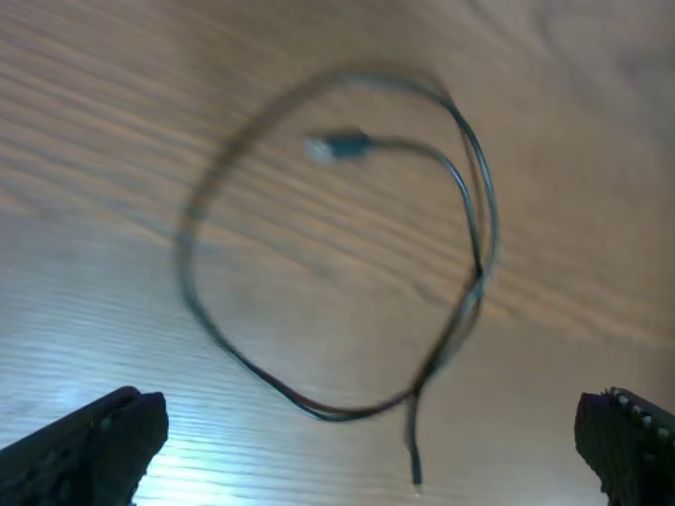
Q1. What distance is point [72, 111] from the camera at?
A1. 266 mm

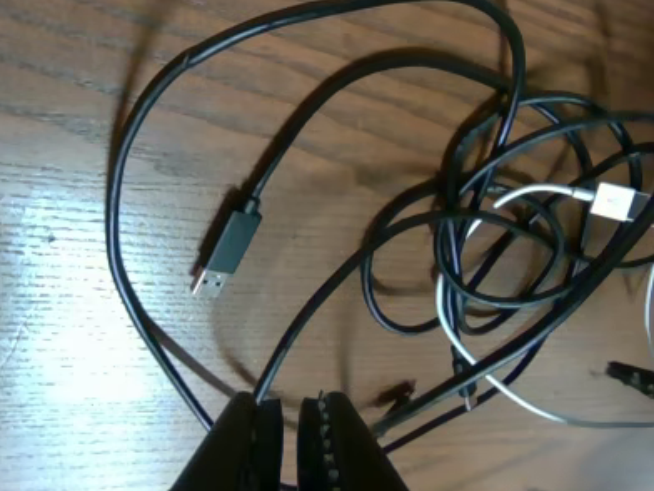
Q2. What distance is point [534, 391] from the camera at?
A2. 362 mm

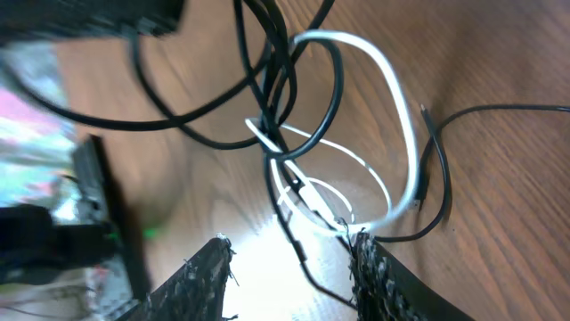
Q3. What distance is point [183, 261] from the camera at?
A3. 408 mm

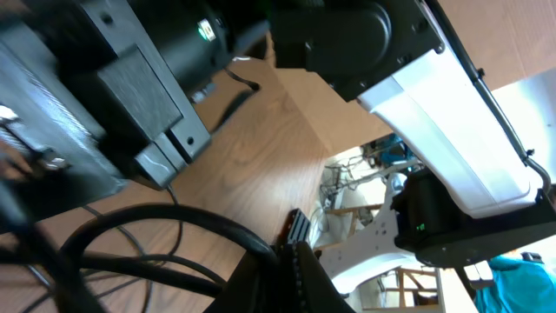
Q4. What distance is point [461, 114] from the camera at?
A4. 179 mm

